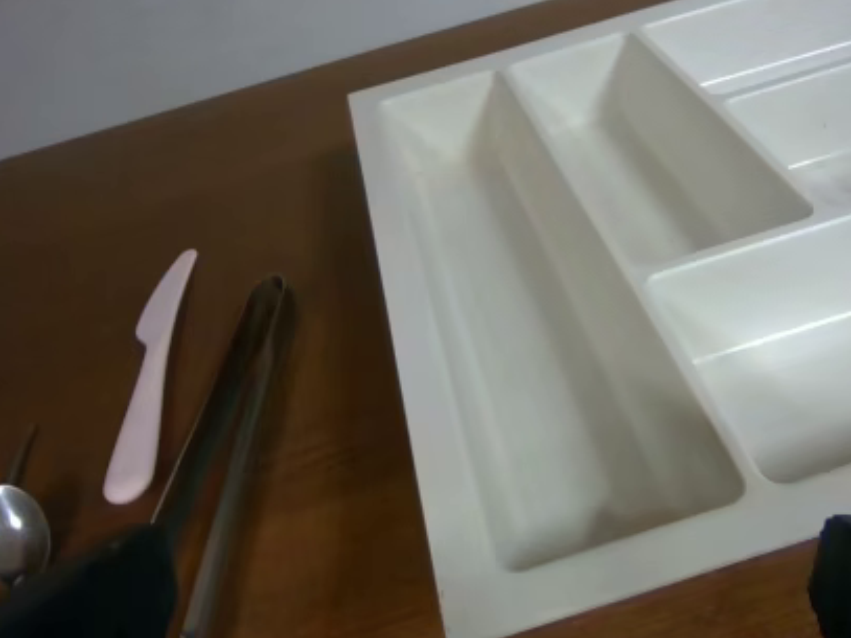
the white plastic knife at (130,469) axial distance ahead of gripper: 16.2 cm
left/right shift for the white plastic knife at (130,469): 15.9 cm left
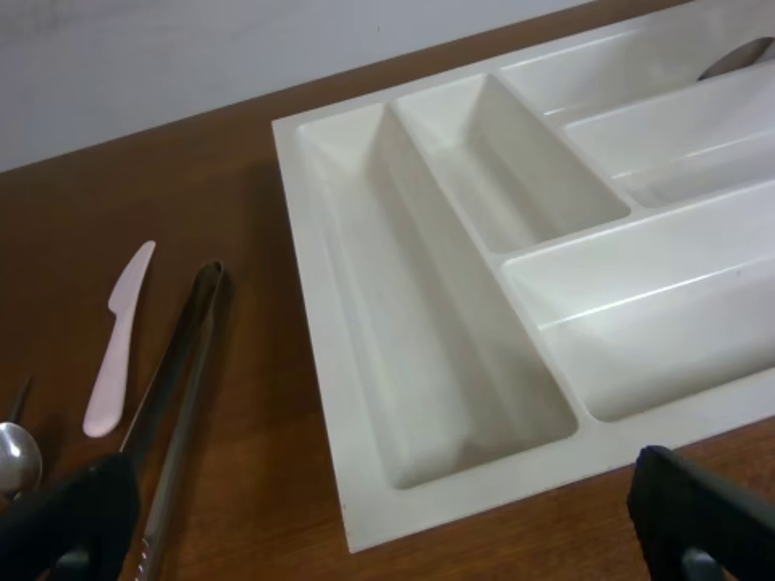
the spoon at (10,452) axial distance ahead of gripper: 12.7 cm
left/right shift for the spoon at (10,452): 18.9 cm left
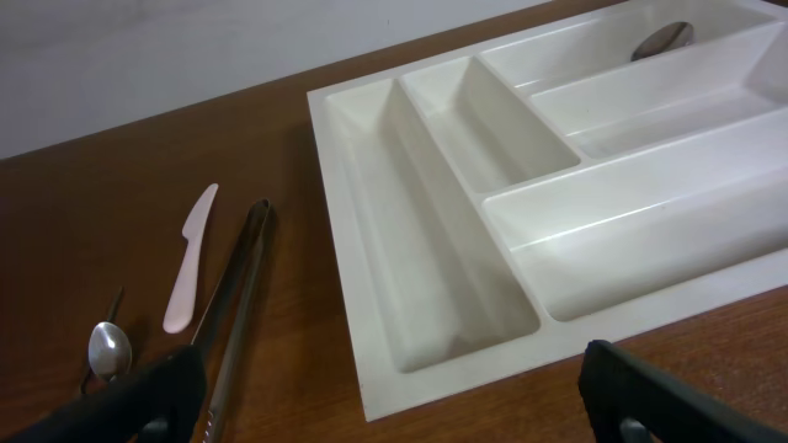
the spoon at (107,345) axial distance ahead of gripper: 12.7 cm
left/right shift for the white plastic knife at (179,313): 15.9 cm left
